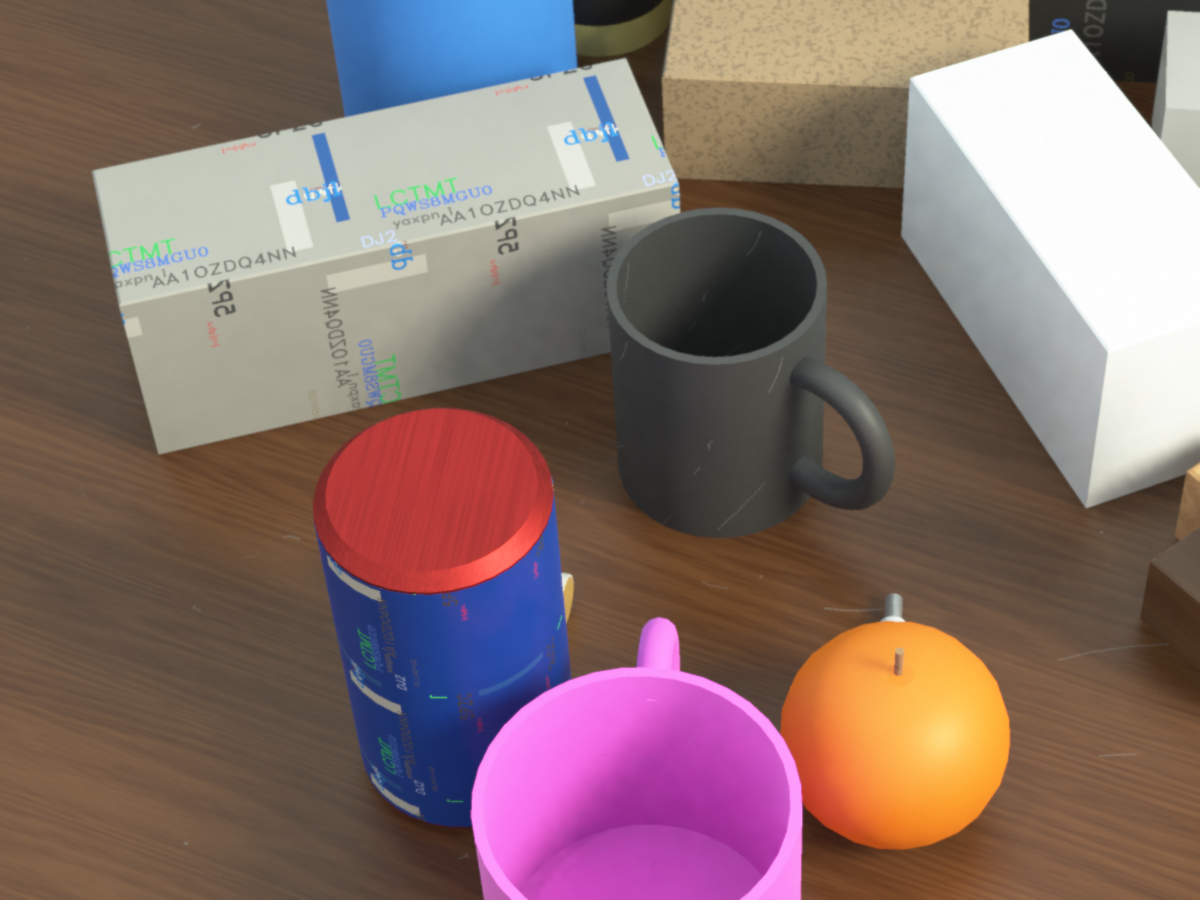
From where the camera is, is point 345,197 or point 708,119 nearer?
point 345,197

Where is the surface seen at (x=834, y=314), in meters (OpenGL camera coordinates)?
(0.082, 0.047, -0.917)

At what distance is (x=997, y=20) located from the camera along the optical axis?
941mm

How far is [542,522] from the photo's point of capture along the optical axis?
2.318 feet

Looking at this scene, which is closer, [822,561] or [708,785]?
[708,785]

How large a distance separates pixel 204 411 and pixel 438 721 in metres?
0.188

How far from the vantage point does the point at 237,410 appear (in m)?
0.882

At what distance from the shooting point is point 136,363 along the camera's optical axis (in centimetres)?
85.4

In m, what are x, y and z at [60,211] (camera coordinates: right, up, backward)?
(-0.200, 0.089, -0.971)

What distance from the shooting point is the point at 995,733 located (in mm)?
743

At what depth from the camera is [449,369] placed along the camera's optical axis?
89.4cm

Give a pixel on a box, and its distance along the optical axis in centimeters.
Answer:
[380, 251], 84.6 centimeters

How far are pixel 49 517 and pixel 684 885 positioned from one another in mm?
258

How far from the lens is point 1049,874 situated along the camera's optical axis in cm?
76.4

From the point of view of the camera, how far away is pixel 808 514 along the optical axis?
0.858 meters

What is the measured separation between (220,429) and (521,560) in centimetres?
21.8

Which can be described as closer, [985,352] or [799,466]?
[799,466]

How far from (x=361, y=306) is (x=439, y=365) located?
4.3 cm
